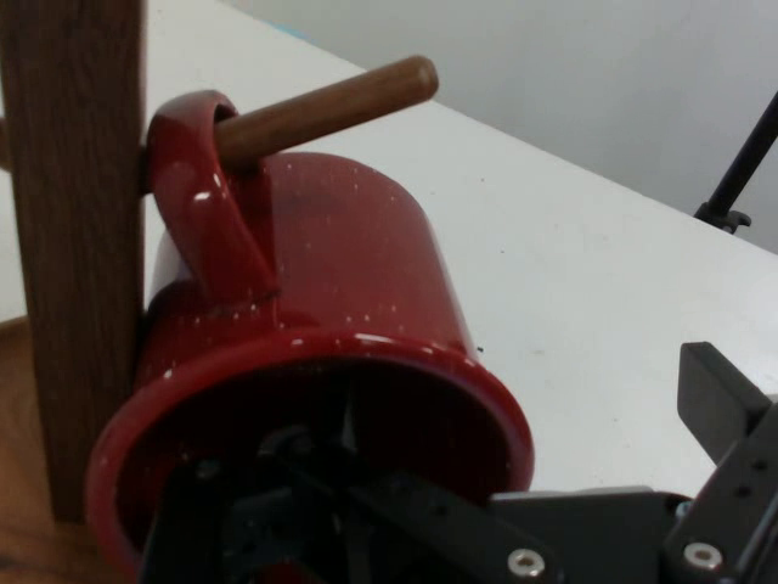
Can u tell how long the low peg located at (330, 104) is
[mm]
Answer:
approximately 47 millimeters
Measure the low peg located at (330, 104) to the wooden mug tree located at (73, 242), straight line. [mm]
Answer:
approximately 60 millimeters
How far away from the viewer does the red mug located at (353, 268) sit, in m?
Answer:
approximately 0.162 meters
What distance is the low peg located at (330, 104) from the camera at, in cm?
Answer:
approximately 14.8 centimeters
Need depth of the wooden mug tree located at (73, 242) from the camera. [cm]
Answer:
approximately 15.1 centimeters
